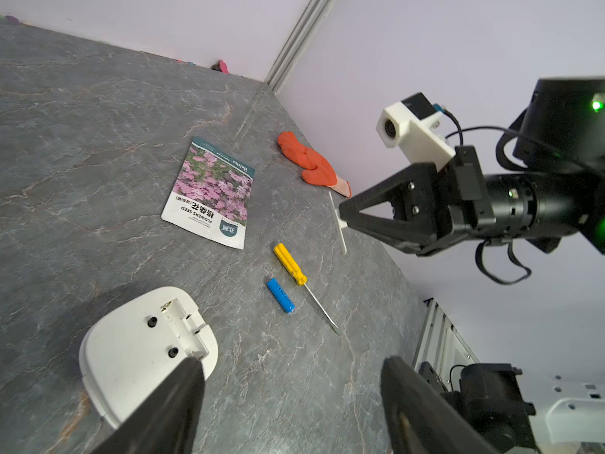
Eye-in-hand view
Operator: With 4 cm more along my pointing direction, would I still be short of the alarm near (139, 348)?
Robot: Yes.
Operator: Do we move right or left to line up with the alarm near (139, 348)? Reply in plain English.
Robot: The side of the gripper that the alarm near (139, 348) is on is the left.
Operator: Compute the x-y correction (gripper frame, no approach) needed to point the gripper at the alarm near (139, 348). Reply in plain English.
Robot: To line the gripper up with the alarm near (139, 348) in its own frame, it should move 11.6 cm to the left and 8.4 cm down.
